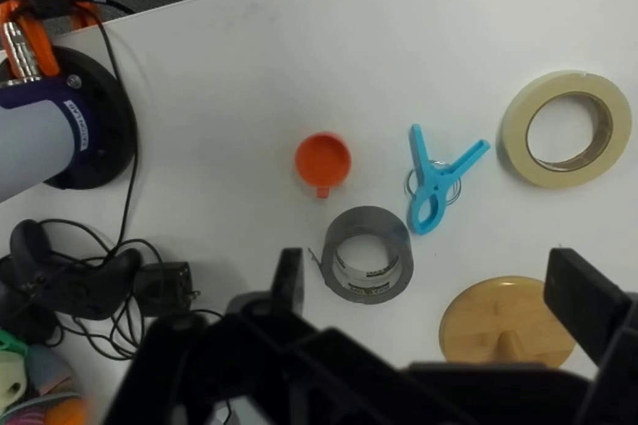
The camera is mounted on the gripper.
Query: i need the depth for the grey tape seen at (365, 287)
[a] 52.5 centimetres
[b] 100.4 centimetres
Result: [a] 52.5 centimetres
Query: What's the minimum gripper opening that fits around the grey tape seen at (365, 287)?
[a] 77.5 centimetres
[b] 39.1 centimetres
[c] 19.7 centimetres
[d] 9.9 centimetres
Result: [d] 9.9 centimetres
